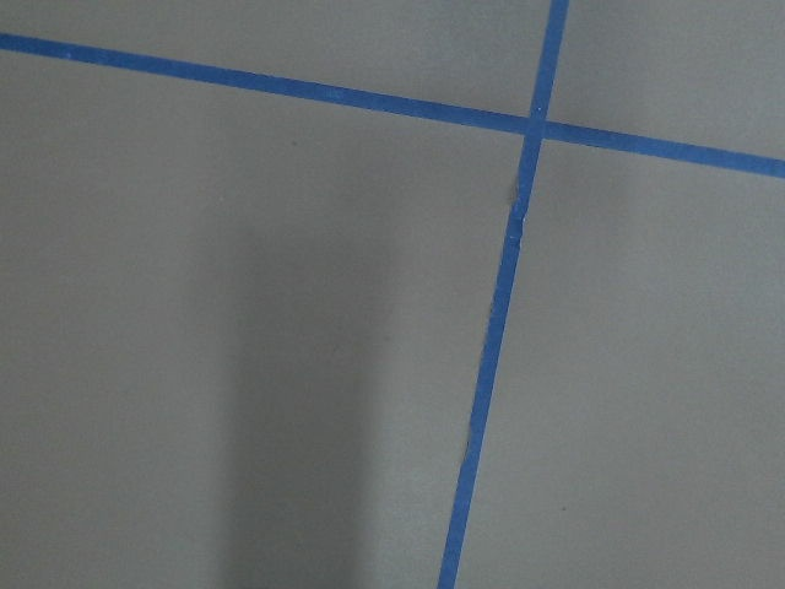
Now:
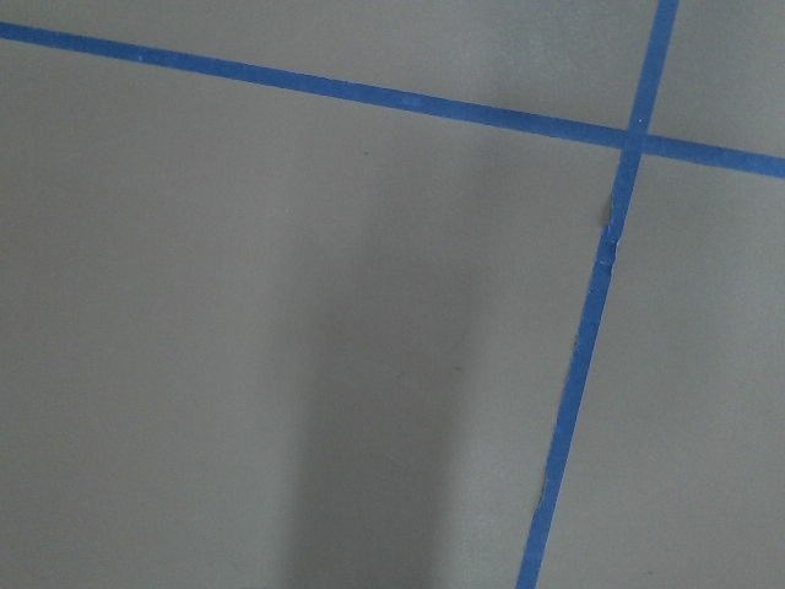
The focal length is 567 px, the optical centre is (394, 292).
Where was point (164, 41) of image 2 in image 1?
[93, 38]
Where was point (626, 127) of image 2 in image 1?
[527, 114]
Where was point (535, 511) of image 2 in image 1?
[462, 462]
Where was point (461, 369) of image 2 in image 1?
[391, 340]
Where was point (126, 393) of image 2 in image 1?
[73, 380]
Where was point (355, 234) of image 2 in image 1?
[287, 220]
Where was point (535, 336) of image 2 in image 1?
[455, 306]
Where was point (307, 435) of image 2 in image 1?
[251, 408]
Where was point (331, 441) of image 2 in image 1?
[274, 412]
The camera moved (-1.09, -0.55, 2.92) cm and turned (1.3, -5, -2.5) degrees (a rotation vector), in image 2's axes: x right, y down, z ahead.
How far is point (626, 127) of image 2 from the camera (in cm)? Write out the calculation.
In image 1: (527, 114)
Lens distortion: small
Corrected for the turn = (527, 114) rotated by (-1.3, 5, 2.5) degrees = (587, 131)
Disparity in x = 587 - 626 = -39 px
Pixels from centre = 587 - 394 = 193 px
Depth = (focal length * move right - pixels from centre * move ahead) / disparity = (567 * (-1.09) - 193 * 2.92) / (-39) = (-618.03 - 563.56) / (-39) = -1181.59 / (-39) = 30.3 cm
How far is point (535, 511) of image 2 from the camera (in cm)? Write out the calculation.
In image 1: (462, 462)
Lens distortion: small
Corrected for the turn = (462, 462) rotated by (-1.3, 5, 2.5) degrees = (506, 483)
Disparity in x = 506 - 535 = -29 px
Pixels from centre = 506 - 394 = 112 px
Depth = (focal length * move right - pixels from centre * move ahead) / disparity = (567 * (-1.09) - 112 * 2.92) / (-29) = (-618.03 - 327.04) / (-29) = -945.07 / (-29) = 32.6 cm
